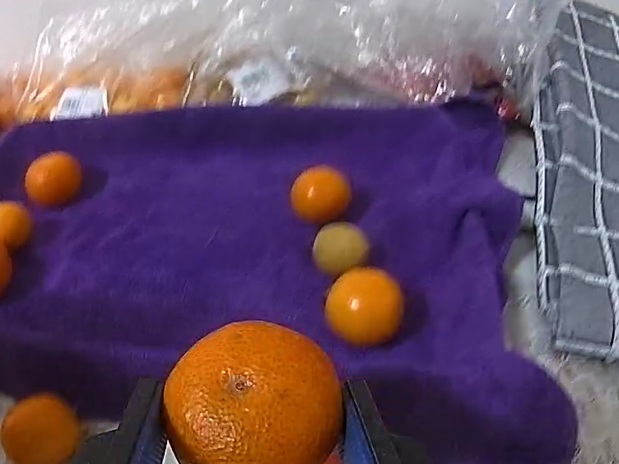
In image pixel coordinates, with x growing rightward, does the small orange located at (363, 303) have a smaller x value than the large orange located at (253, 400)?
no

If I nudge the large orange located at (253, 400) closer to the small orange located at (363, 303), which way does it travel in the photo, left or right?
right

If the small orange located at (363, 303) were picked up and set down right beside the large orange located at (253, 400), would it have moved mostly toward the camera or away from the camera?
toward the camera

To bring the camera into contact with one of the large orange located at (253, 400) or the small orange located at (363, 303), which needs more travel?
the small orange

